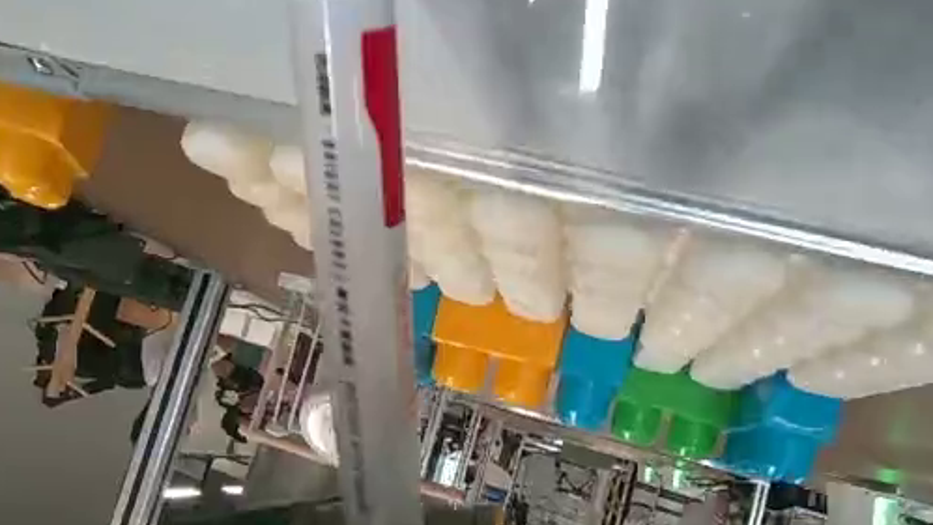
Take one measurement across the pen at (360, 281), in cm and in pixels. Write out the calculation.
Real size ≈ 1.3 cm
Endpoints: (318, 284), (405, 279)
Apparent size = √((405 − 318)² + (284 − 279)²) = 87 px
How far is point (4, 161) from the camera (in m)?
0.282
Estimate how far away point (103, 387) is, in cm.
184.7
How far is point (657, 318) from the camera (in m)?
0.281
